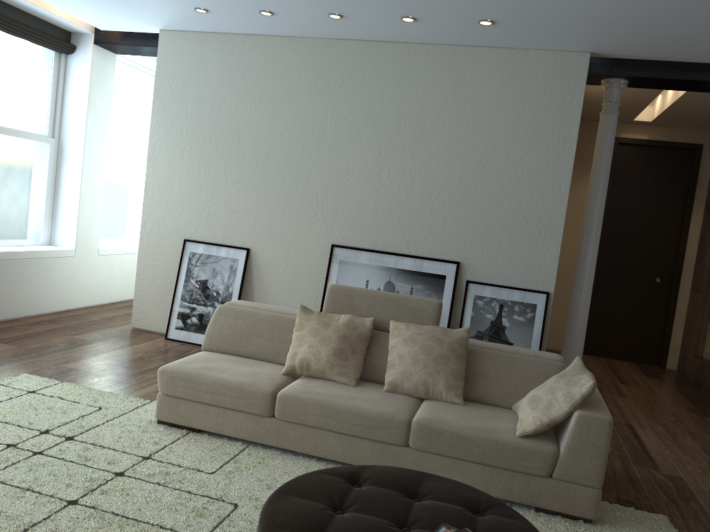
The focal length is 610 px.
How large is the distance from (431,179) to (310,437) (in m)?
2.77

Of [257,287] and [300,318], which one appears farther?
[257,287]

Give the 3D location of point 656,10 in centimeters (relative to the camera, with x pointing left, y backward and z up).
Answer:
(-197, -401, 167)

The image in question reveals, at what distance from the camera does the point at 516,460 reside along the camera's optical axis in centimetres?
318

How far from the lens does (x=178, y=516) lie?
2707mm

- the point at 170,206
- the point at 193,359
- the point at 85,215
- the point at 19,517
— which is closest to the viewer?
the point at 19,517

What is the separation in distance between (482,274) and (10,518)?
392 centimetres

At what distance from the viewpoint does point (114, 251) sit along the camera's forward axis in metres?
7.42

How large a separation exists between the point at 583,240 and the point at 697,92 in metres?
1.90

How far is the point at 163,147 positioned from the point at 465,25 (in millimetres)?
3125

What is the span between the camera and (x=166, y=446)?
3.43 m

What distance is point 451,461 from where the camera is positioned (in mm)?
3279

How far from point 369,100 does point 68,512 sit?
13.5 ft

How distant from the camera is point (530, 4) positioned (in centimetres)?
418

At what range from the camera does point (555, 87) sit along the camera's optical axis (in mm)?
5135

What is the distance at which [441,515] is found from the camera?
2.28 m

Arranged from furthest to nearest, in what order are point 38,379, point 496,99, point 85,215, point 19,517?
point 85,215 → point 496,99 → point 38,379 → point 19,517

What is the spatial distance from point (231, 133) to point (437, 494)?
4338mm

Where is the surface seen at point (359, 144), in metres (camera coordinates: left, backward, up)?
(-0.04, -5.58, 1.10)

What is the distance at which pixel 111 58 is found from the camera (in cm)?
688

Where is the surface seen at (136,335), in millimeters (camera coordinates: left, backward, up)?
(2134, -5998, -680)

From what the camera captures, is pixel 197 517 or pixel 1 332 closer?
pixel 197 517

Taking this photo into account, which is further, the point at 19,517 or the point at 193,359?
the point at 193,359
